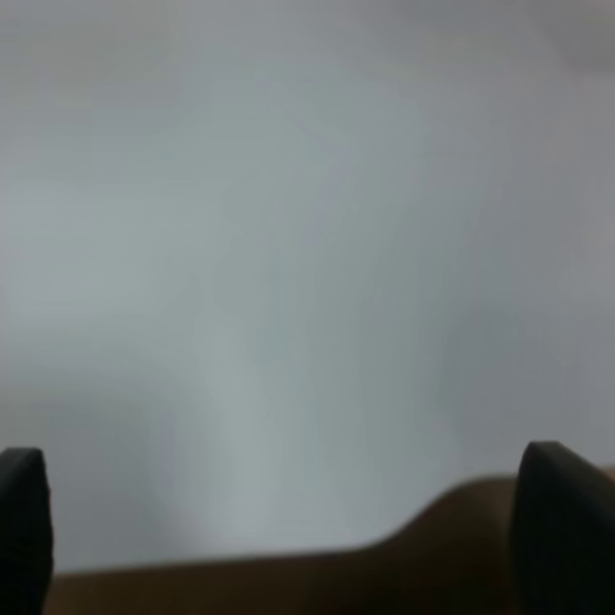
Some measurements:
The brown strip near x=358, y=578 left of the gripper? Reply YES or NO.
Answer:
NO.
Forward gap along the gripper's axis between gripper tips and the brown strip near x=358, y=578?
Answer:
15 cm.
